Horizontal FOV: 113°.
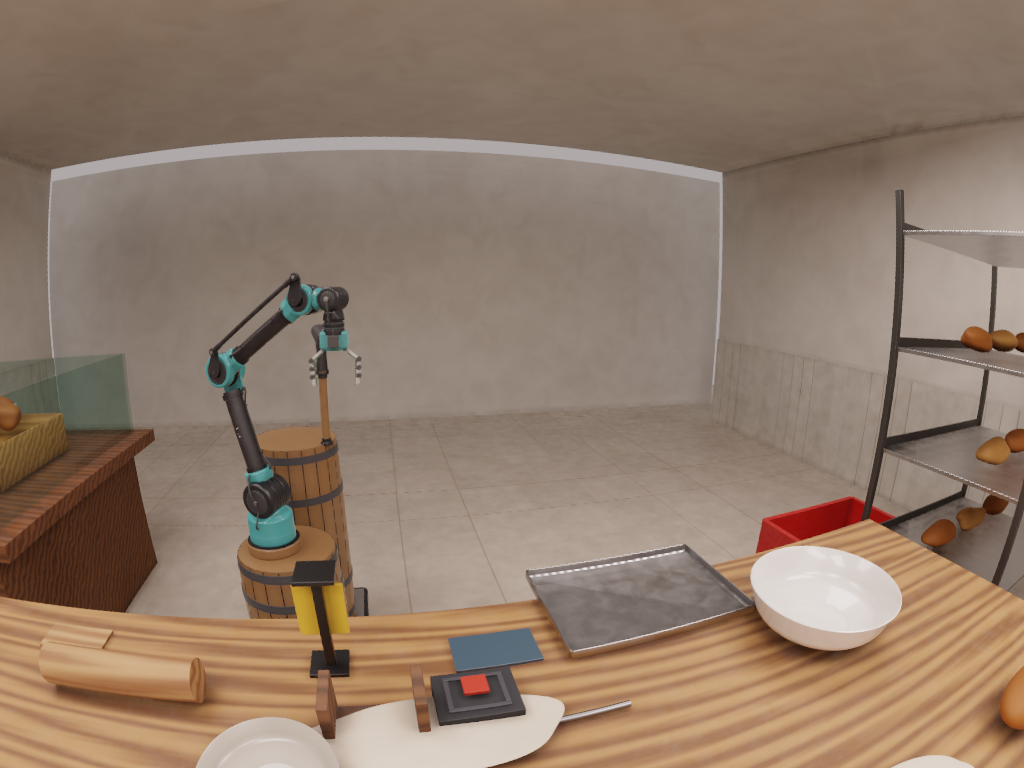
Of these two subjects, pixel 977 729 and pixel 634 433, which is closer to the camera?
pixel 977 729

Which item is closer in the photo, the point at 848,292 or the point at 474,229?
the point at 848,292

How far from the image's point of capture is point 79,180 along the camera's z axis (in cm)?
453.4

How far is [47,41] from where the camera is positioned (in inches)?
61.32

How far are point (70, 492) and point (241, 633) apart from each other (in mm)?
1434

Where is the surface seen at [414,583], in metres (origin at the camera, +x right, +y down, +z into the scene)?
(-0.548, 1.121, 2.724)

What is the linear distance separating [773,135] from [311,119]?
4.186m

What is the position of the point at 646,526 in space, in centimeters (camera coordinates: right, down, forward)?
(94.4, 100.0, 345.3)

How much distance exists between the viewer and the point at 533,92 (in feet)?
11.609

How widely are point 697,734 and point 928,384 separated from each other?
155.86 inches

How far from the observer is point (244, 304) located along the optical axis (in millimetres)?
5464

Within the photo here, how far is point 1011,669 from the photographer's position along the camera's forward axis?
0.634m

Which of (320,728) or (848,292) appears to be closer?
(320,728)

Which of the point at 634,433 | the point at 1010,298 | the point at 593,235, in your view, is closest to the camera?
the point at 1010,298

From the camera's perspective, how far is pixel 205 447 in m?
4.800

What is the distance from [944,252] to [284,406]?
686.8 centimetres

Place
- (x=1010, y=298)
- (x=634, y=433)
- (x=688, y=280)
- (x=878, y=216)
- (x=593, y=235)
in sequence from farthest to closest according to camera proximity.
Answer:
(x=688, y=280), (x=593, y=235), (x=634, y=433), (x=878, y=216), (x=1010, y=298)

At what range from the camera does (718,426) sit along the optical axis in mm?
6009

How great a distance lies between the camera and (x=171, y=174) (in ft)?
16.084

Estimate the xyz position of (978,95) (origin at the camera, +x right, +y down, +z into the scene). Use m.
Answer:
(3.068, -1.897, 2.018)

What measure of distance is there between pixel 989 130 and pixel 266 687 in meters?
4.904

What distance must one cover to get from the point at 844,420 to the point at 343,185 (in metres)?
5.871

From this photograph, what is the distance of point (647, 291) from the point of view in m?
6.707
